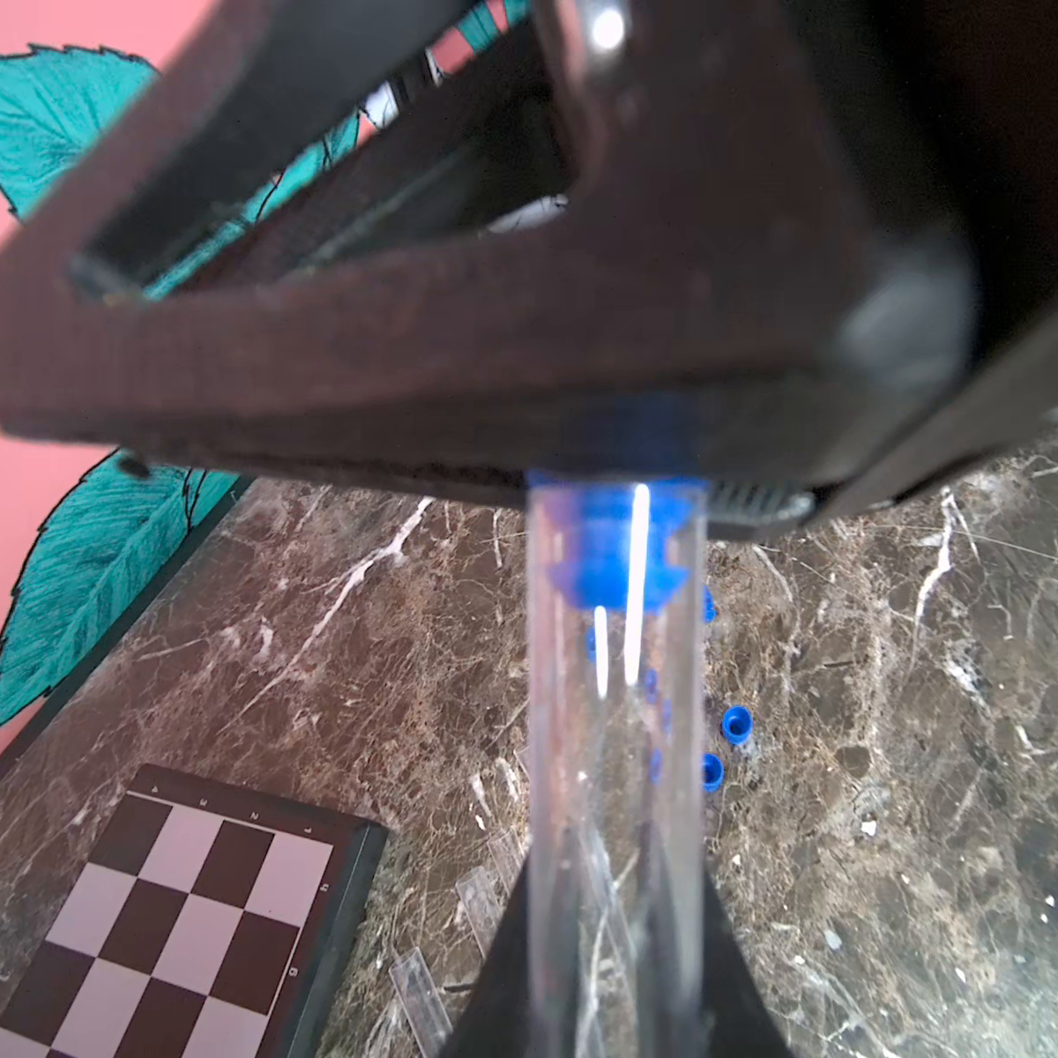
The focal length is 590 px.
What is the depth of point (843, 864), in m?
0.292
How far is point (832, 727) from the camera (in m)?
0.327
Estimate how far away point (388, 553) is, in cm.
42.3
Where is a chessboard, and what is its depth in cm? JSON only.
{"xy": [194, 949], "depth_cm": 27.9}
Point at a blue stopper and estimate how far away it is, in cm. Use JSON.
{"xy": [734, 725], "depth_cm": 32.4}
